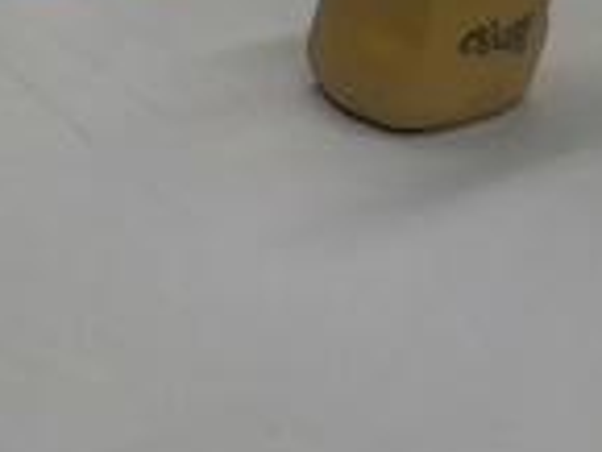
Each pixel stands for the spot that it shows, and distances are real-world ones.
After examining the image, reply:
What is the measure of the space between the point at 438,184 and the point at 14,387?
14.5cm

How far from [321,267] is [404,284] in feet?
0.07

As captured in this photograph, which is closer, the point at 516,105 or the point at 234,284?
the point at 234,284

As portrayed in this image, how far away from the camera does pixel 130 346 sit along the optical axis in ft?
0.69

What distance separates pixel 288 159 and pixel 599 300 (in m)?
0.10

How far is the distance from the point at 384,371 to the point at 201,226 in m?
0.07

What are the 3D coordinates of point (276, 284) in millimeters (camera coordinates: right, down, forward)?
(-7, 15, 233)

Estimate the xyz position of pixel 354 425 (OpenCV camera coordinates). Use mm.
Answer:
(11, 43, 193)

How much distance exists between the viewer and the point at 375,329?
0.725 ft

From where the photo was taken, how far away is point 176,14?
38.6cm

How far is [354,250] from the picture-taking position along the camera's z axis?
0.25m

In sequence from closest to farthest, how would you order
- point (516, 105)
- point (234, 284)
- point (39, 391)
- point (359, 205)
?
1. point (39, 391)
2. point (234, 284)
3. point (359, 205)
4. point (516, 105)

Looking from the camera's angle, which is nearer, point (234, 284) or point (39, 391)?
point (39, 391)

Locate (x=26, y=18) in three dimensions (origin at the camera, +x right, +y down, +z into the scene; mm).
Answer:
(-114, -86, 373)

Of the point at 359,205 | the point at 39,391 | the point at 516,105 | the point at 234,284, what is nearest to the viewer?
the point at 39,391

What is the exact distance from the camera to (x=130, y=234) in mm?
248

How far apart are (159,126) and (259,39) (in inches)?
3.34

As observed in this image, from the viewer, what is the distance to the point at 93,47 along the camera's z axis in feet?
1.16

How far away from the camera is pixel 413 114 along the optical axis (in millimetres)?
300

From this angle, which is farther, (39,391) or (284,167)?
(284,167)

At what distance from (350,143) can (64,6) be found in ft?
0.53

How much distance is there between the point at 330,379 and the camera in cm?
20.5

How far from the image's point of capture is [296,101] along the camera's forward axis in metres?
0.33
